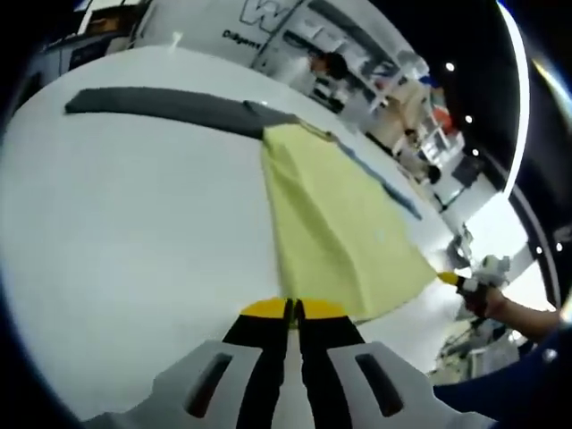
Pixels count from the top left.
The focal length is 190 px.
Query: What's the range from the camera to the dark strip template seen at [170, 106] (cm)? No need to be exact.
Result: approximately 19 cm
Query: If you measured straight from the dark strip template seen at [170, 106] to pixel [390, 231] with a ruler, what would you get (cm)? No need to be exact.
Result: approximately 41 cm
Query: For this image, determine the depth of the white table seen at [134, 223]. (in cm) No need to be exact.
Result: approximately 9 cm
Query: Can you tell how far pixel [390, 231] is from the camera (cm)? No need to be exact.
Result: approximately 31 cm
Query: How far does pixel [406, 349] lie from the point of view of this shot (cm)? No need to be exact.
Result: approximately 15 cm
